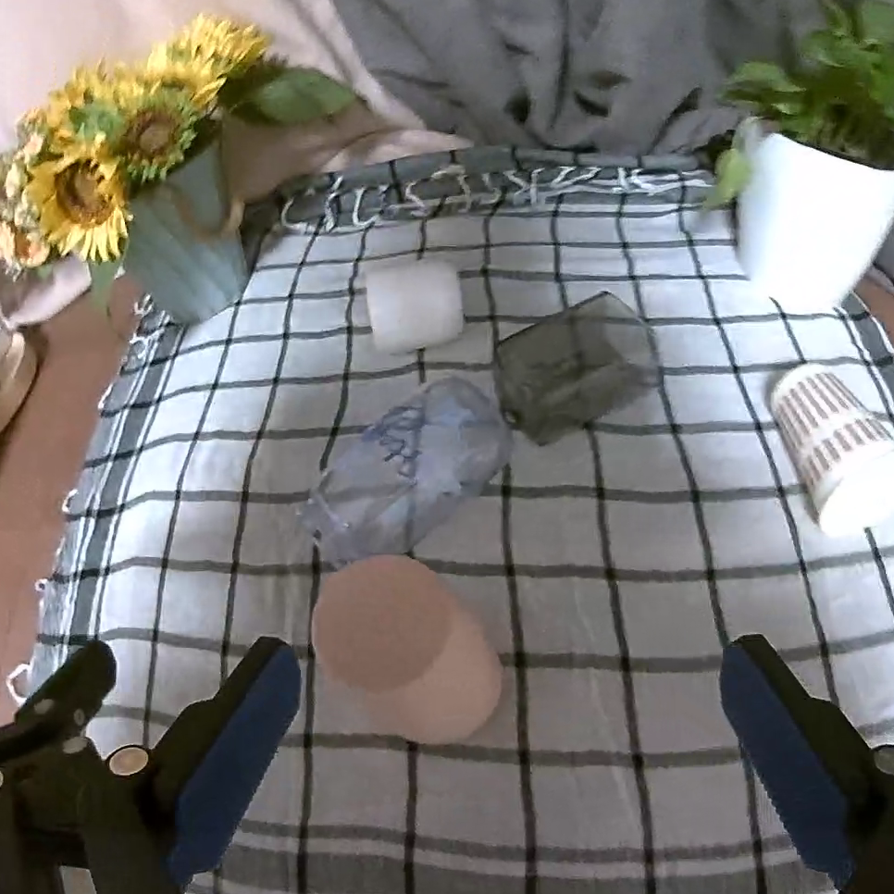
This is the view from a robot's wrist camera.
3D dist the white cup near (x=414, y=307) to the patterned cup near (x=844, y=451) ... 0.293 metres.
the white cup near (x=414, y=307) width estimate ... 0.067 metres.
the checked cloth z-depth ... 0.314 metres.
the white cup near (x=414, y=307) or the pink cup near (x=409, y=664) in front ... The pink cup.
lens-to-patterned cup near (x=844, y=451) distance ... 0.282 metres.
